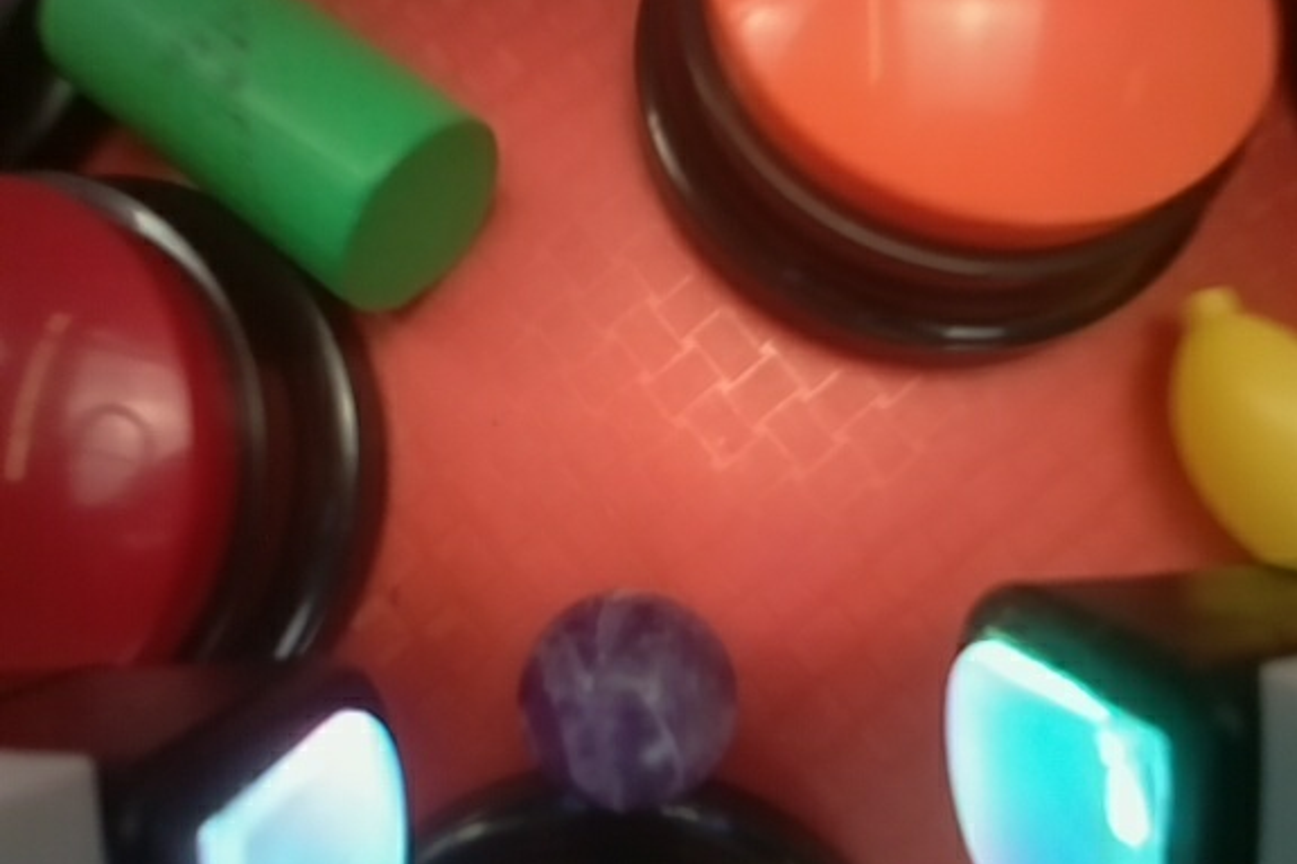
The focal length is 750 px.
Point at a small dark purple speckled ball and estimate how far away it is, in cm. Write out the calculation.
Position in the image: (628, 684)
Endpoints: (537, 642), (721, 755)
Span in pixels = √((721 - 537)² + (755 - 642)²) = 216 px
Real span ≈ 2.5 cm
Distance from the camera = focal length · real span / span in pixels = 750 · 2.5 / 216 = 8.7 cm
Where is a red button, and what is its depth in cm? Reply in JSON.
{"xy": [989, 64], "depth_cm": 8.0}
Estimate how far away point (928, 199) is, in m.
0.079
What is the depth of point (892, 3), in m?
0.080
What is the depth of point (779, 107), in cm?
7.9
